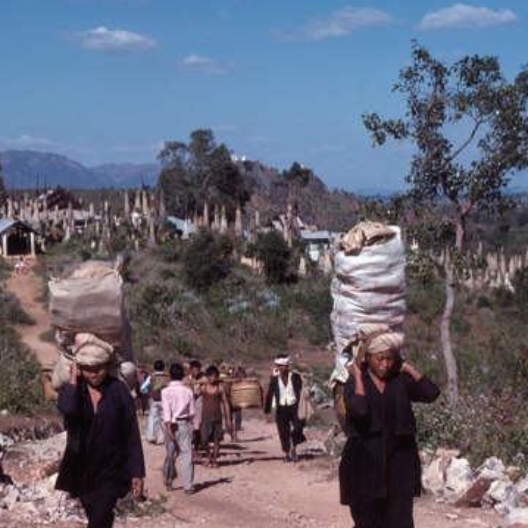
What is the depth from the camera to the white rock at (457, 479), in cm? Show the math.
Edges: (456, 457), (456, 499)
Physical span across the line of sight ≈ 35.9 cm
Span in the image = 499 - 457 = 42 px
Focal length ≈ 1030 px
Depth = focal length · physical span / span in the image = 1030 · 35.9 / 42 = 880.4 cm
